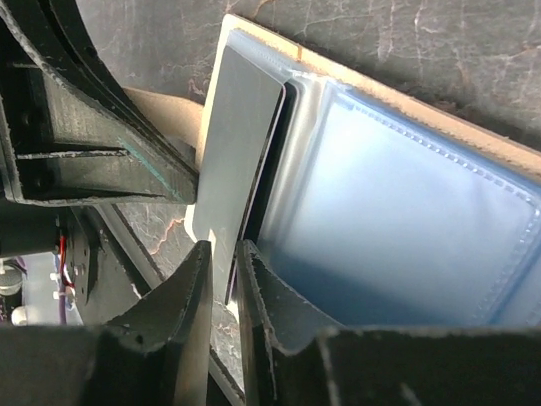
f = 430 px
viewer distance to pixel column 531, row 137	0.094 m.
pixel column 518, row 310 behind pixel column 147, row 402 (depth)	0.050 m.
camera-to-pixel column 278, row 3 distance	0.151 m.
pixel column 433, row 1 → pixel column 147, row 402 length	0.108 m.
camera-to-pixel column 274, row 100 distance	0.138 m.
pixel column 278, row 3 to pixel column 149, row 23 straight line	0.116 m.
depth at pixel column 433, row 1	0.108 m.
